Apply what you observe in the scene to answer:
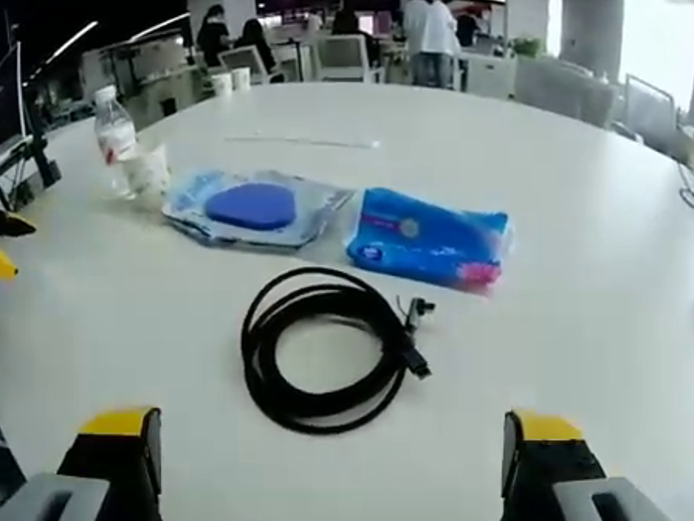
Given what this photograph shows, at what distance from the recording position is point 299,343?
21.6 centimetres

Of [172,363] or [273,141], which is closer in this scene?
[172,363]

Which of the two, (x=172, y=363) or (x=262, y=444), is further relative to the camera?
(x=172, y=363)

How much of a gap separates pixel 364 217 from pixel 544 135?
55.6cm

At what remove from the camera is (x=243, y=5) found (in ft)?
13.555

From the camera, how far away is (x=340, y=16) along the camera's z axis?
92.51 inches

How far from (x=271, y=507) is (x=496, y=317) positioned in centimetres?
19.8

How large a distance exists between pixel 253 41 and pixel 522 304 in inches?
128.47

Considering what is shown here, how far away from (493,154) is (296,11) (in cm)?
350.8

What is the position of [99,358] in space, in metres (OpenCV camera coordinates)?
(-0.198, 0.078, 0.199)

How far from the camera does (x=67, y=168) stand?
144.4 cm

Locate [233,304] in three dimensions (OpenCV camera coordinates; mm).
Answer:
(-89, 34, 244)

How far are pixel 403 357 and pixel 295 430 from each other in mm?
76

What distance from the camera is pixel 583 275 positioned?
256 millimetres

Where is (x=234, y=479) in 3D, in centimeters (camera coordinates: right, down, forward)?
(-6.0, 12.0, 14.2)

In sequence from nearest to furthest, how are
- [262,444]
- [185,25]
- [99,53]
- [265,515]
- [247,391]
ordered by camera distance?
[265,515], [262,444], [247,391], [99,53], [185,25]

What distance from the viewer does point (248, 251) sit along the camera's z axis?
0.967ft

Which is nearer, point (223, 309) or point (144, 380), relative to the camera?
point (144, 380)

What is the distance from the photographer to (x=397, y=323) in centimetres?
20.5

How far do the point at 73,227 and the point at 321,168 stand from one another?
0.393 m

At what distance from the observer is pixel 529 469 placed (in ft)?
0.218

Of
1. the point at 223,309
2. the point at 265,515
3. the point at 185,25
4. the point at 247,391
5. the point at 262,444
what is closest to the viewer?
the point at 265,515

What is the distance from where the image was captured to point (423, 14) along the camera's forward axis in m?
2.032
